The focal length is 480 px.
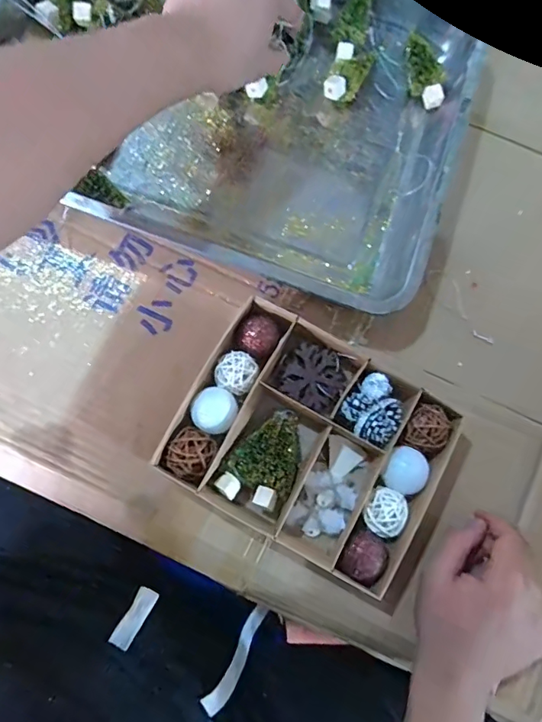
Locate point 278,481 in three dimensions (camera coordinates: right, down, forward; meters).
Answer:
(0.006, 0.097, 0.390)

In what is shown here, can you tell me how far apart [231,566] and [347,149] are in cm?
40.8

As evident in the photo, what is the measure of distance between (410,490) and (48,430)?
1.026 feet

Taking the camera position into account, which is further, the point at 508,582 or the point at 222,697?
the point at 222,697

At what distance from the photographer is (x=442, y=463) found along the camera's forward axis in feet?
1.289

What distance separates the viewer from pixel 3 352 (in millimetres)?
432

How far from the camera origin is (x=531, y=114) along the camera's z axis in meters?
0.495

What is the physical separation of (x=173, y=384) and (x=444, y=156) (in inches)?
12.61

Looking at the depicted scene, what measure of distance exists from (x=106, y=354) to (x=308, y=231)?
223 mm

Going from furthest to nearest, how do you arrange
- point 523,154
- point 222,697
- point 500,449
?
point 523,154, point 500,449, point 222,697

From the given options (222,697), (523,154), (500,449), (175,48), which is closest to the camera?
(175,48)

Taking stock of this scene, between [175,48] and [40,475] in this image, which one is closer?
[175,48]

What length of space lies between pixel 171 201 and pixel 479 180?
30.5 centimetres

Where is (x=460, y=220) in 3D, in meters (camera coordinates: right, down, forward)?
(0.187, -0.139, 0.476)

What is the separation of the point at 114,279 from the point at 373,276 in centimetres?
24.3

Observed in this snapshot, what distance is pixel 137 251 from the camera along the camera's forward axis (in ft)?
1.501

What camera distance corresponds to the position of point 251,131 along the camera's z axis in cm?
48.0

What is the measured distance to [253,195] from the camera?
47.0 cm

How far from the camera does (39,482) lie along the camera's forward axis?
1.361 feet

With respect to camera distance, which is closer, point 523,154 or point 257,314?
point 257,314

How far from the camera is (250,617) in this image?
506mm

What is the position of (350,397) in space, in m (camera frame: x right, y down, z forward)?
(0.066, 0.031, 0.406)

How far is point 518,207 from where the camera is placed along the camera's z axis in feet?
1.558
